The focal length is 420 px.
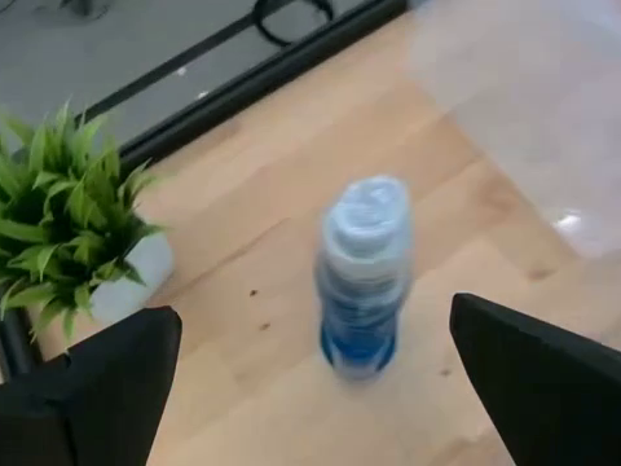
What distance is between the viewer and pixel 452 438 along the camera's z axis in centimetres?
25.2

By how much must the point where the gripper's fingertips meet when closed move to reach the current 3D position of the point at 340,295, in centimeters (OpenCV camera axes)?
(1.3, 0.9, 8.6)

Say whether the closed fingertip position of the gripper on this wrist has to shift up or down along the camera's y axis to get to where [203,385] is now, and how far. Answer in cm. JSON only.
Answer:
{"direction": "down", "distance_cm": 8.1}

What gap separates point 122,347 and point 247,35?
1793 mm

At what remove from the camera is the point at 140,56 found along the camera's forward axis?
1.663m

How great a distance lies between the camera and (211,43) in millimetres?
1659

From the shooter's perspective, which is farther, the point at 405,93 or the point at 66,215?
the point at 405,93

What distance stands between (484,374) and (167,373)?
0.234ft

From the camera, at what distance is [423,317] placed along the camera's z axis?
283 millimetres

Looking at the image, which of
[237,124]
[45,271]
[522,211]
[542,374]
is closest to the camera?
[542,374]

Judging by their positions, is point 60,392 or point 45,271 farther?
point 45,271

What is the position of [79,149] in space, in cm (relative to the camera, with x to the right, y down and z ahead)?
(-11.8, -4.3, 20.3)

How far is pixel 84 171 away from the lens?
0.203m

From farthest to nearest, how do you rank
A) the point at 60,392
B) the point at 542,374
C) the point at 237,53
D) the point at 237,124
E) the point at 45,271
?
1. the point at 237,53
2. the point at 237,124
3. the point at 45,271
4. the point at 542,374
5. the point at 60,392

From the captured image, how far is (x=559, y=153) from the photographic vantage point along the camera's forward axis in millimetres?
328

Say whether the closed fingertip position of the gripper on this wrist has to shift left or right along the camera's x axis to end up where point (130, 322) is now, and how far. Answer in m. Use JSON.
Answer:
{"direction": "left", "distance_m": 0.039}

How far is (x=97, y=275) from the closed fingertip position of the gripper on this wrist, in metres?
0.148

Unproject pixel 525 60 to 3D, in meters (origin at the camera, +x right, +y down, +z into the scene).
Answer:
(0.180, -0.146, 0.369)

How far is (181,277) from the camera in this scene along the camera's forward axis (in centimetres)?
30.7

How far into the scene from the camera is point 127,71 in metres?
1.633

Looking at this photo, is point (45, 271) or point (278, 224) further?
point (278, 224)

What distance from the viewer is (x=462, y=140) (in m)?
0.341

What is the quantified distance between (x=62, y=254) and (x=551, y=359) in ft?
0.655

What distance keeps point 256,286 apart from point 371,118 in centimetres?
17.1

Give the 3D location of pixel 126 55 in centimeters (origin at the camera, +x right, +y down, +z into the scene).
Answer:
(-76.6, -73.8, 167.3)

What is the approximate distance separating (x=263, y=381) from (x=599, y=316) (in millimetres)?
216

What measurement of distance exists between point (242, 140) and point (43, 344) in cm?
22.1
